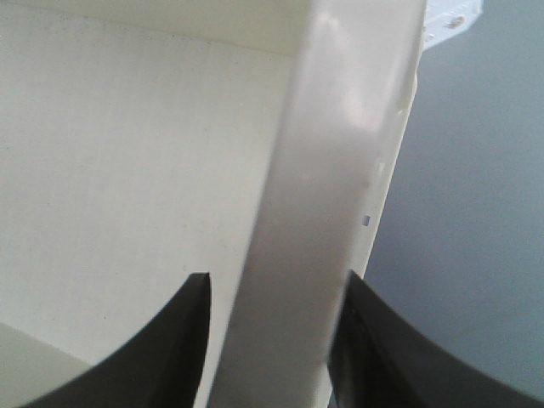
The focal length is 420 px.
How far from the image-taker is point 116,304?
12.35 inches

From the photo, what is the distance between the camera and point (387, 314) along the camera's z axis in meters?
0.089

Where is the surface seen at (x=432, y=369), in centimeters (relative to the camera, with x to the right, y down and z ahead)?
(2.6, 3.0, 6.9)

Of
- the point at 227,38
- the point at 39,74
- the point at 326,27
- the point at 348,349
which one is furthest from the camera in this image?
the point at 39,74

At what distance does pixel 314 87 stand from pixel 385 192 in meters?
0.396

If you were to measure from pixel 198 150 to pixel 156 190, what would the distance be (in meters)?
0.044

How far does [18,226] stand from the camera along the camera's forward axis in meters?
0.333

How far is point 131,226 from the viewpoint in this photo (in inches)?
12.49

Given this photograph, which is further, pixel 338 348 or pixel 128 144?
pixel 128 144

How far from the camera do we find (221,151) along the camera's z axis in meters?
0.298

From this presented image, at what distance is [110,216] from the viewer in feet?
1.061

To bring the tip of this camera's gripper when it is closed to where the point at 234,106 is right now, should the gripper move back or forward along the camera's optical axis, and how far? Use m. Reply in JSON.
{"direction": "forward", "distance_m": 0.175}

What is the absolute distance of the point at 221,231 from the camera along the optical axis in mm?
294

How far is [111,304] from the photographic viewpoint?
1.033 ft

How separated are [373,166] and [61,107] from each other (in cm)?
32.2

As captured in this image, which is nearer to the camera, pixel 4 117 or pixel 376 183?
pixel 376 183

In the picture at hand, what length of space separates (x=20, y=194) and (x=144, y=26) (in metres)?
0.168

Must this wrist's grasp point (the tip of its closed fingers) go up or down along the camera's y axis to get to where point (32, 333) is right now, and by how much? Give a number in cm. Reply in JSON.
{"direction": "down", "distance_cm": 7.9}

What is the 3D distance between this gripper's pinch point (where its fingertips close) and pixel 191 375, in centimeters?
3.9

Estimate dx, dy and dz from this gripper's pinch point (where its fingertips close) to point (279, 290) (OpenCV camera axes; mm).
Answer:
(1, -11, -41)

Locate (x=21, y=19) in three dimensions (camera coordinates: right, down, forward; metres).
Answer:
(-0.200, -0.137, 0.338)

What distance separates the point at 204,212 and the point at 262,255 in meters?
0.226

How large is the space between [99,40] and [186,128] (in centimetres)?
10.0

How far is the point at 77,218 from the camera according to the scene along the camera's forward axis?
1.090ft

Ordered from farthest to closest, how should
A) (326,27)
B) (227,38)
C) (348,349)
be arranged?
(227,38), (348,349), (326,27)

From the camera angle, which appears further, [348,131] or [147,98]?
[147,98]

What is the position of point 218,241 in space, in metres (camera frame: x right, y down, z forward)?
(-0.038, 0.037, 0.293)
